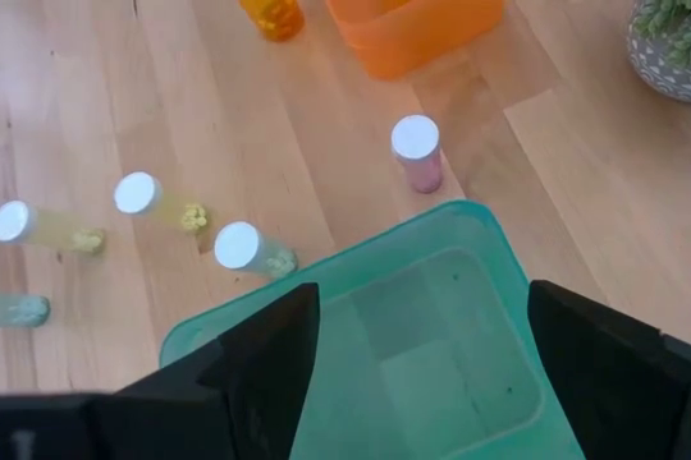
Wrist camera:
Question: Sweeping the gripper from the image's right edge toward its left edge, which object does it meet first, the small pink bottle at [416, 133] or the white-topped bottle at [248, 251]? Return JSON.
Answer: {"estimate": "the small pink bottle"}

Question: If a robot that mixes up left and right were told to grab the one on the left in this view, which of the small pink bottle at [416, 133] or the white-topped bottle at [248, 251] would it grab? Return JSON.
Answer: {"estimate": "the small pink bottle"}

